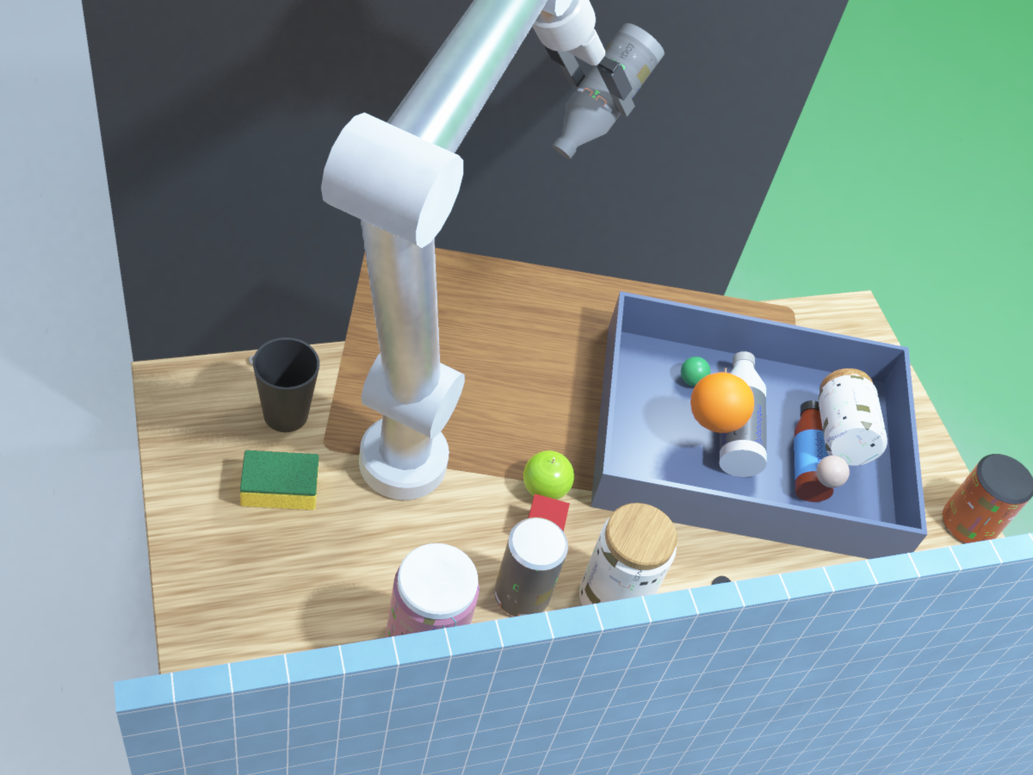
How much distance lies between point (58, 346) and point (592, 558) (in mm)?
1427

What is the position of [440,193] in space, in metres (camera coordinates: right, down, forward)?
(-0.062, -0.159, 1.022)

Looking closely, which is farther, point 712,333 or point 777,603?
point 712,333

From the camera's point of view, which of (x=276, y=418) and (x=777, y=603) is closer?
(x=777, y=603)

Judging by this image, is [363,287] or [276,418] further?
[363,287]

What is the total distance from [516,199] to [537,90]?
0.726 ft

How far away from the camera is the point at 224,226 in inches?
74.90

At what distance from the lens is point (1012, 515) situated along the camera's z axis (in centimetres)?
154.0

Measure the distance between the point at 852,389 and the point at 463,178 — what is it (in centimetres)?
71.0

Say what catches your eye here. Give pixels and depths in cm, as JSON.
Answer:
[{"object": "bottle", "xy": [595, 96], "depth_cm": 162.2}]

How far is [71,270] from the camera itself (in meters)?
2.530

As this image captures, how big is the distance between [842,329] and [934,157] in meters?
1.588

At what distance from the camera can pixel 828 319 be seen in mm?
1807

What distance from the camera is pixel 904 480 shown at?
1.596 metres

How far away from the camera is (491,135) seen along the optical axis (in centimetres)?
189.0

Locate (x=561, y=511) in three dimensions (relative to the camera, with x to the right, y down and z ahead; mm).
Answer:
(54, 148, 1482)

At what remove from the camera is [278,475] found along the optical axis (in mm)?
1461

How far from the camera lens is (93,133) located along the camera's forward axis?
2776 millimetres
